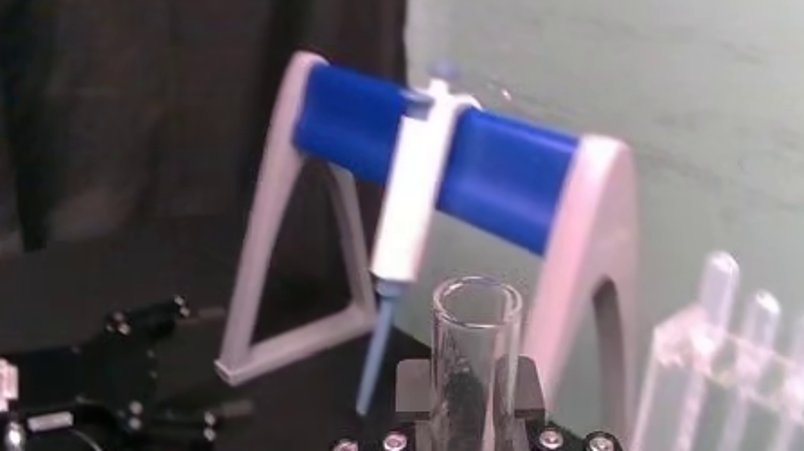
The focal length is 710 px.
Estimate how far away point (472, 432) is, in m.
0.140
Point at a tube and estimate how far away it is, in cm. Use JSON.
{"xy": [475, 309], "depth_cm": 14.6}
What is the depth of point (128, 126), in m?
0.834
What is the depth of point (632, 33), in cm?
78.0
